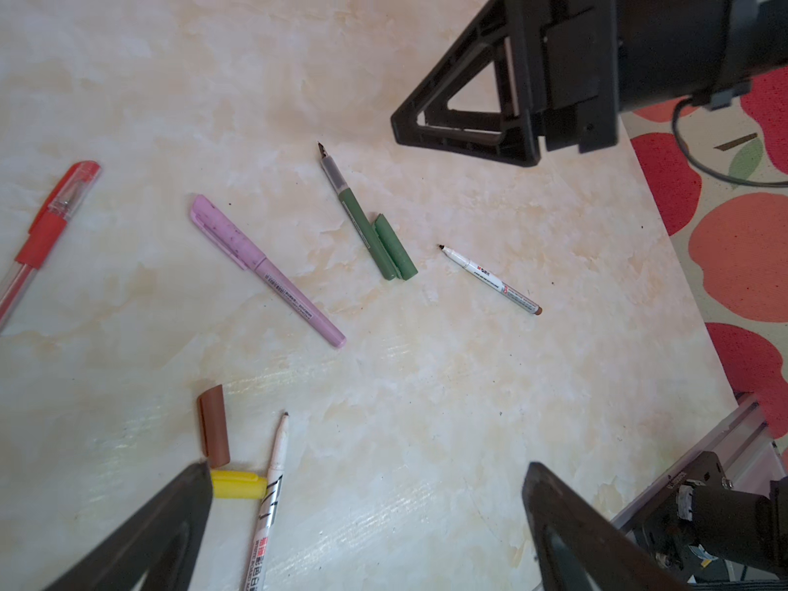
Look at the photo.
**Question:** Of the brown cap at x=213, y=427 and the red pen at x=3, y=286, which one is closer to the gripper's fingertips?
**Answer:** the brown cap

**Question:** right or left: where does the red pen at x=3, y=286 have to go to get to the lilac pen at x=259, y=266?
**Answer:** right

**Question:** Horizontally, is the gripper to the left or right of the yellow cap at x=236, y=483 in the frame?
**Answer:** right

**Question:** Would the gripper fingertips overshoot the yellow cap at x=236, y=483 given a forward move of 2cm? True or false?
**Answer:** false

